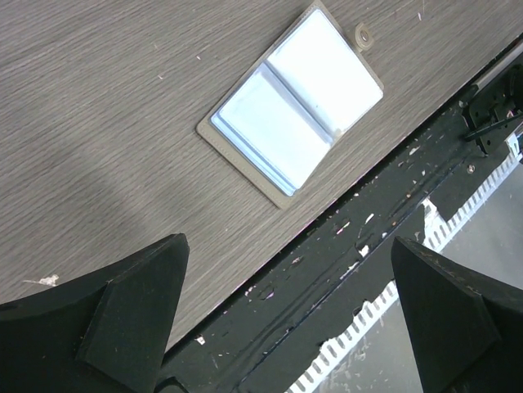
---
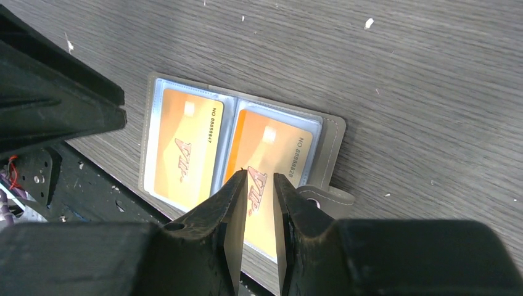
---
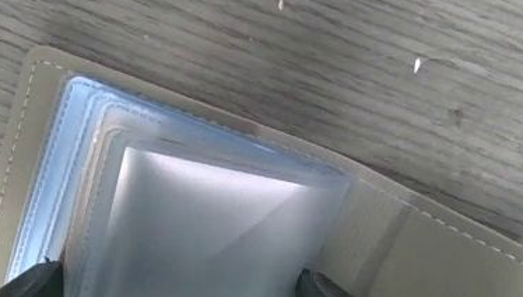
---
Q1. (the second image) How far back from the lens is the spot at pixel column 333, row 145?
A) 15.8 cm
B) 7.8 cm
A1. A

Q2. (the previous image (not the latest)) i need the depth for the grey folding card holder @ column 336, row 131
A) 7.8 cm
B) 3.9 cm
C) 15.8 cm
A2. C

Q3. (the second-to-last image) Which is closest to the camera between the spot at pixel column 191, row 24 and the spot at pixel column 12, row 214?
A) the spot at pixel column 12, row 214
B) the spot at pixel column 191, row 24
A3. B

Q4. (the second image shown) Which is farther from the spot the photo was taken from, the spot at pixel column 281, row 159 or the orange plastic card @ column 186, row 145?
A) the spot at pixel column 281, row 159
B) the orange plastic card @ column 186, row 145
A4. B

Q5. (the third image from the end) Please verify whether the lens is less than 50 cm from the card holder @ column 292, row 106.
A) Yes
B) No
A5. A

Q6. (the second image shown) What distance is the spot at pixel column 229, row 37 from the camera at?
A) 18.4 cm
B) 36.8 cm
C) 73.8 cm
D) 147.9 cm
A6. A

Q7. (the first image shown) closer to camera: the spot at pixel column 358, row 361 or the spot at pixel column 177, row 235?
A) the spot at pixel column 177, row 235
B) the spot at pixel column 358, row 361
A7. A

